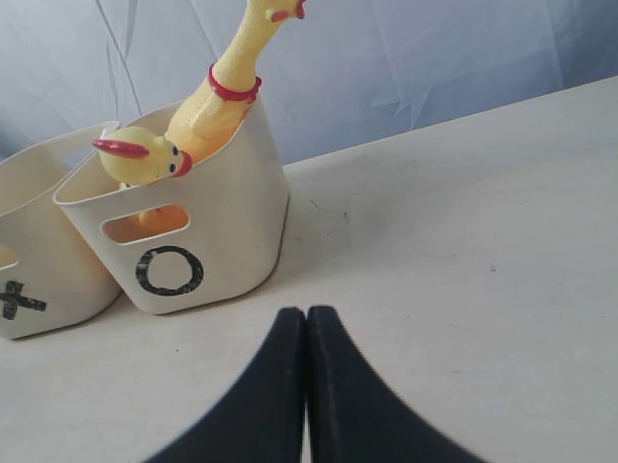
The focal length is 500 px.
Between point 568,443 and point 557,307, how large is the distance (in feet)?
0.34

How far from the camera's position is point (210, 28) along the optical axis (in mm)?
723

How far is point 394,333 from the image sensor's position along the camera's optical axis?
380 millimetres

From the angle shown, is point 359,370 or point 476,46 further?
point 476,46

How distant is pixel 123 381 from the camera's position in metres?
0.44

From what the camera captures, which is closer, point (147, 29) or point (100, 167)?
point (100, 167)

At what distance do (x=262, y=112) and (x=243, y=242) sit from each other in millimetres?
169

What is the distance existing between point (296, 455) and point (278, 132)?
771 millimetres

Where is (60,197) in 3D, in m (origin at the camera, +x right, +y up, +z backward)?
(-0.225, 0.031, -0.452)

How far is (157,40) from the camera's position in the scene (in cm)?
74.6

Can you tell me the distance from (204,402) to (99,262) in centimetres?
21.6

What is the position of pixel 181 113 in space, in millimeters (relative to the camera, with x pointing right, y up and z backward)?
(-128, 119, -496)

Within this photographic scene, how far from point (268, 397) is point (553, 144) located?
1.738 feet

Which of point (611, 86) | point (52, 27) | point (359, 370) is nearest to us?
point (359, 370)

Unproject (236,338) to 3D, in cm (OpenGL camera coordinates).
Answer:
(-6.2, -9.2, -43.4)

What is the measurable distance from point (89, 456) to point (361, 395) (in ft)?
1.23

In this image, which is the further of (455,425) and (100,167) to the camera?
(100,167)

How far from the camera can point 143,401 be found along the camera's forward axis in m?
0.41

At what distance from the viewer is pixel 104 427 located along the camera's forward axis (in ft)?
1.31

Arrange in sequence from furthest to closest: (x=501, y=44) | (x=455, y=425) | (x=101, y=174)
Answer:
1. (x=501, y=44)
2. (x=101, y=174)
3. (x=455, y=425)

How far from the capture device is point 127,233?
43.7 cm

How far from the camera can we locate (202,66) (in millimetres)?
759

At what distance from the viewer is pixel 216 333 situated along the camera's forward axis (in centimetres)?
44.9
